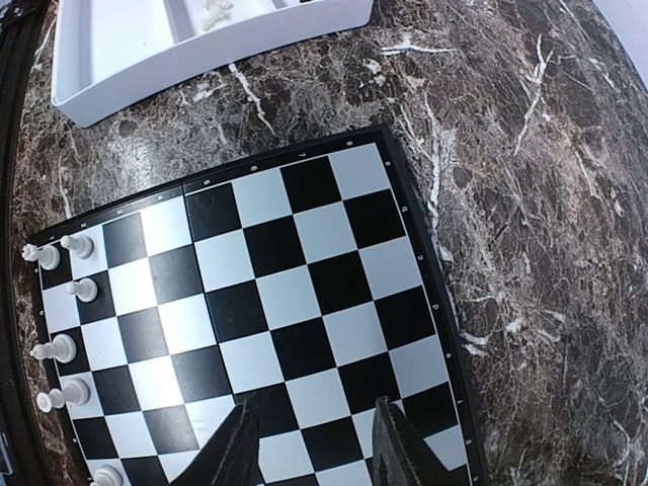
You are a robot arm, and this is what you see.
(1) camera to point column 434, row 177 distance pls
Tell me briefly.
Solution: Around 23.3 centimetres.
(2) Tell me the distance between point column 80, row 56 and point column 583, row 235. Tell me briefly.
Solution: Around 47.4 centimetres, point to point.
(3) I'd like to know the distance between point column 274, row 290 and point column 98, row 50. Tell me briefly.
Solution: Somewhere around 28.0 centimetres.
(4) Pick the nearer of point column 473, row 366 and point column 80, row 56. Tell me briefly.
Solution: Point column 473, row 366 is nearer the lens.
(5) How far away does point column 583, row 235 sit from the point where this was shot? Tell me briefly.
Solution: 22.8 centimetres, roughly.
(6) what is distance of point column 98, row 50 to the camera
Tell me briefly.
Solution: About 24.8 centimetres.
